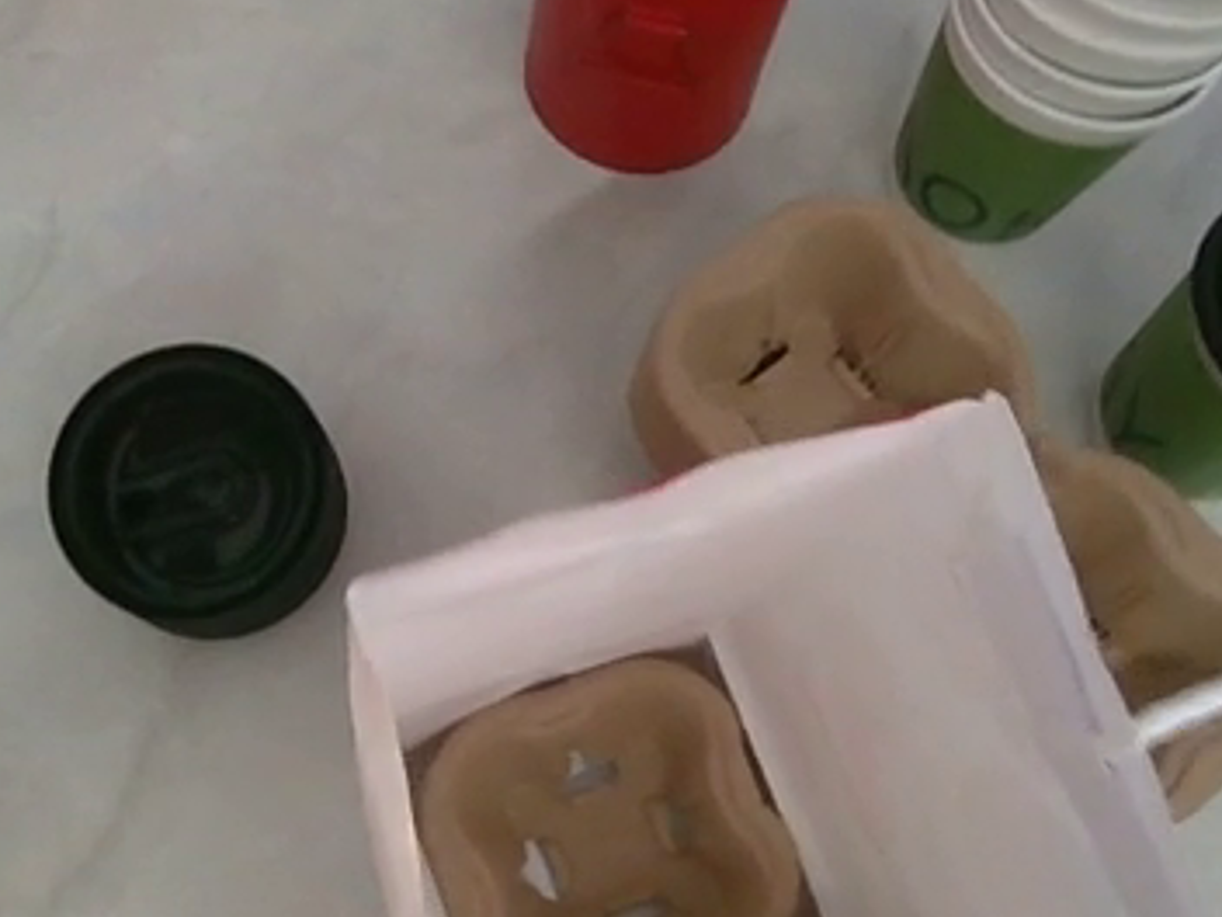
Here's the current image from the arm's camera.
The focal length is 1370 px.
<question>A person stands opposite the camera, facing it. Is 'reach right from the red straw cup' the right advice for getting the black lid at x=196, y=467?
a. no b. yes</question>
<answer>b.</answer>
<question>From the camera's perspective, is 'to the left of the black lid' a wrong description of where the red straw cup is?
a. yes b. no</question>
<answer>a.</answer>
